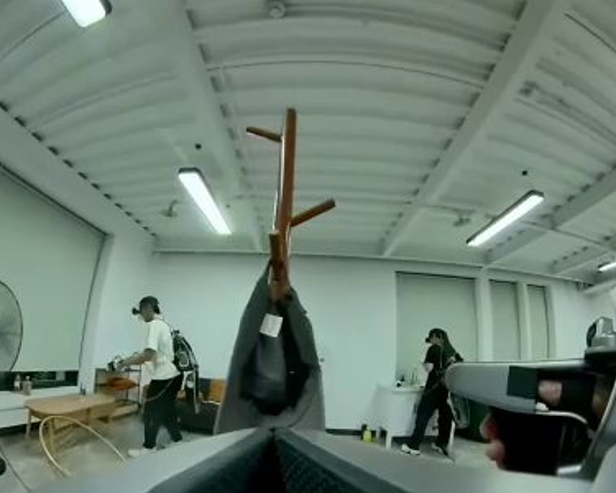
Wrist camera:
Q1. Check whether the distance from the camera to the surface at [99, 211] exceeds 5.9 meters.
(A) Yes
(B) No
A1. B

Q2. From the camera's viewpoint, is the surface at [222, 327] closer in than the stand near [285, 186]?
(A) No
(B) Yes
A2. A

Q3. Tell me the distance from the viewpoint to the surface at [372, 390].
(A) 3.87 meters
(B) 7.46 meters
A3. A

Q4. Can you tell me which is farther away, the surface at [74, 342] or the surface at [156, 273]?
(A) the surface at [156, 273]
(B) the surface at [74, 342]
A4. A

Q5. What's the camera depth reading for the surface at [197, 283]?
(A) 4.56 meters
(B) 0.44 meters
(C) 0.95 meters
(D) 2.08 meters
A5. A

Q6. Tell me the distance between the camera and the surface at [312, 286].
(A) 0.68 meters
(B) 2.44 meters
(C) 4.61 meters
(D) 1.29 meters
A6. C

